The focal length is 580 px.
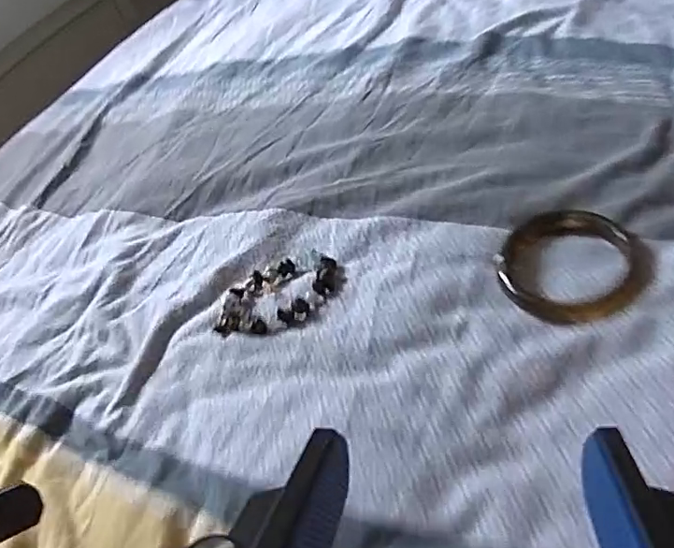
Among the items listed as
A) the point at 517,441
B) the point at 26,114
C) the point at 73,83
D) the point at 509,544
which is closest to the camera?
the point at 509,544

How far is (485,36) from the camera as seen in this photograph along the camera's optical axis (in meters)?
0.51

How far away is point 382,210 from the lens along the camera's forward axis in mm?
366

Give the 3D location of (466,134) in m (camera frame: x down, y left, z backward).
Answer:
(-0.101, -0.090, -0.397)

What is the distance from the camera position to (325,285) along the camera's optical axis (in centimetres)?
33.7

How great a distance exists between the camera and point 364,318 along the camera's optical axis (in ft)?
1.01

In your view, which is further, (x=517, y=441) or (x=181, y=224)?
(x=181, y=224)

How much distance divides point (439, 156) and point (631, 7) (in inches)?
12.09

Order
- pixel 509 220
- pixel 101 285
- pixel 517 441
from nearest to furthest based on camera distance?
pixel 517 441
pixel 509 220
pixel 101 285

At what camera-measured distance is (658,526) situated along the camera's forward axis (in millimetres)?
73

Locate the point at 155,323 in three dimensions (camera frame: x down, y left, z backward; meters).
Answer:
(0.031, 0.123, -0.372)

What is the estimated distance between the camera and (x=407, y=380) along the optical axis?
0.892ft

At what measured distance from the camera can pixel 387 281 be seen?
0.32m

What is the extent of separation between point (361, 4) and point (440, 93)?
1.007 ft

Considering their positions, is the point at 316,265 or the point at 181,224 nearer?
the point at 316,265

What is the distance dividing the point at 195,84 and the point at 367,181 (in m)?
0.37

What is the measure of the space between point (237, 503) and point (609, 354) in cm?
18.9

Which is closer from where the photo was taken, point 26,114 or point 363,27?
point 363,27

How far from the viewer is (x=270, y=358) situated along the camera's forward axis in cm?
31.3

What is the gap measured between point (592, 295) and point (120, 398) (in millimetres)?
282

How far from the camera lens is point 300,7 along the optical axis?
75.5 centimetres

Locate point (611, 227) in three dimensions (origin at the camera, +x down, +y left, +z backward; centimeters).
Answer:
(-2.6, -14.9, -28.9)

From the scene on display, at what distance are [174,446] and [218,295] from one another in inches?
4.18
